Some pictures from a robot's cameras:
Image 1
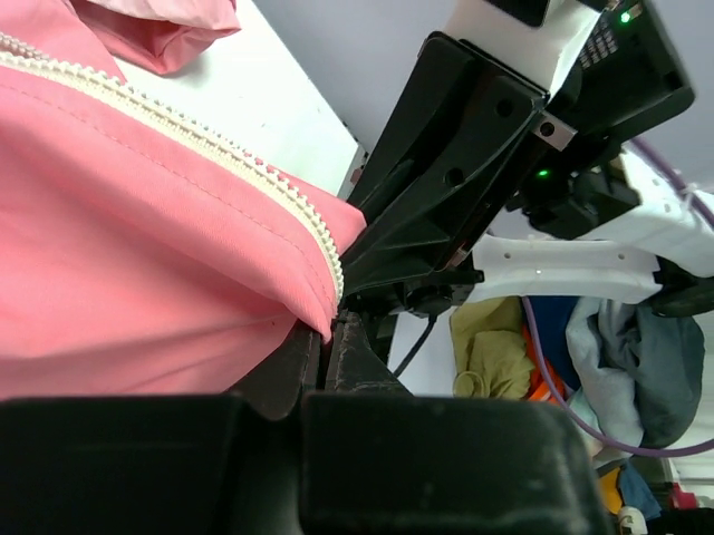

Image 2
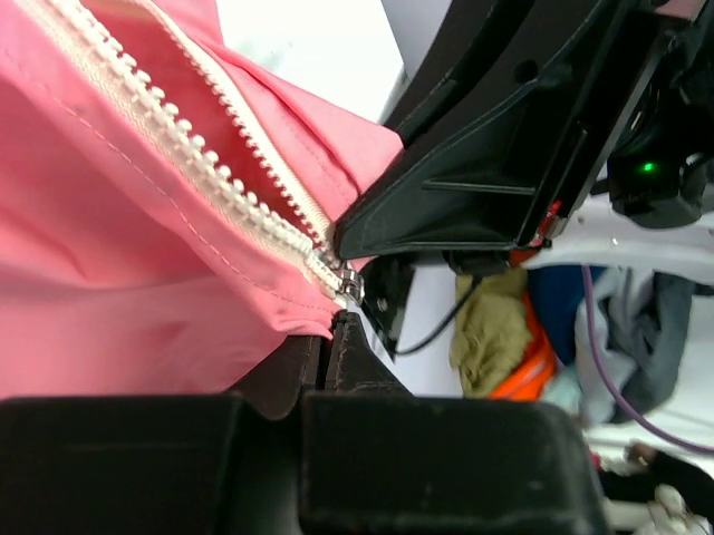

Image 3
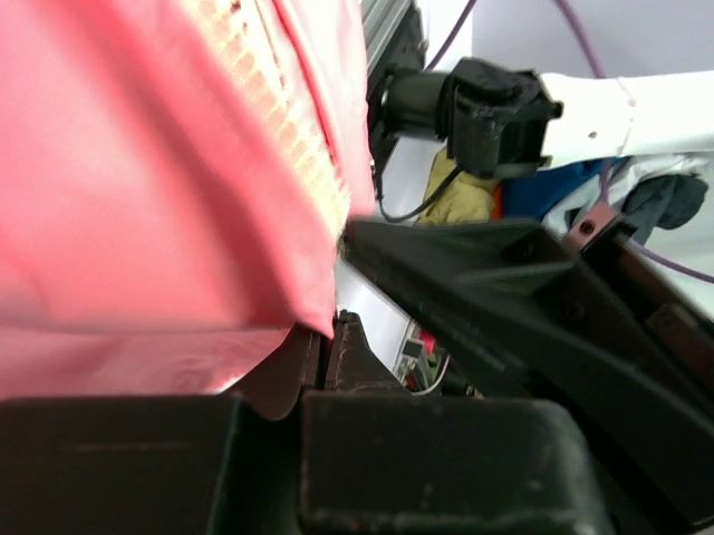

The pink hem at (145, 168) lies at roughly 12.4 centimeters from the camera.
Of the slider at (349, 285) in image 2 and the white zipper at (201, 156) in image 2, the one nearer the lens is the white zipper.
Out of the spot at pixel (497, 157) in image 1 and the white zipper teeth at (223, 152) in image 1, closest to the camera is the white zipper teeth at (223, 152) in image 1.
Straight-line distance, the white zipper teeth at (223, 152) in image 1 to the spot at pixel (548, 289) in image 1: 41.8 centimeters.
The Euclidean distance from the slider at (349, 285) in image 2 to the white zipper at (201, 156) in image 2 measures 6.0 centimeters.
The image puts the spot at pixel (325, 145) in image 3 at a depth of 13.3 centimeters.
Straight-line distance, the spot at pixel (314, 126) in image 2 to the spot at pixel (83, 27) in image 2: 6.1 centimeters.
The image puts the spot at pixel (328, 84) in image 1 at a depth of 65.2 centimeters.
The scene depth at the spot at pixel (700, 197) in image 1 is 35.9 centimeters.
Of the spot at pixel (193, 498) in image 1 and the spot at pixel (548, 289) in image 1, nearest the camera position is the spot at pixel (193, 498) in image 1.
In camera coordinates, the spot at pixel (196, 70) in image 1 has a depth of 43.9 centimeters.
